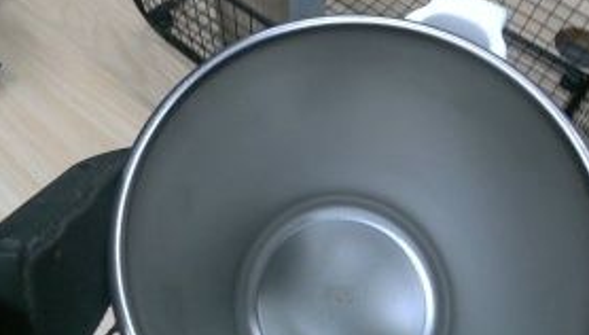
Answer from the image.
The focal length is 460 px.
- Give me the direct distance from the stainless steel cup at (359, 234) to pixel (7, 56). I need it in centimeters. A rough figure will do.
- 38 cm
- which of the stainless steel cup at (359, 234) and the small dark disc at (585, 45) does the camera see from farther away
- the small dark disc
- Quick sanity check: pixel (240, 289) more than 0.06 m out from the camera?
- yes
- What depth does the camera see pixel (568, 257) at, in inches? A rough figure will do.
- 3 in
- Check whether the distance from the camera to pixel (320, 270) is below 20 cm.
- yes
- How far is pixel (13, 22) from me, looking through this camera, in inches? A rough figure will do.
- 15 in
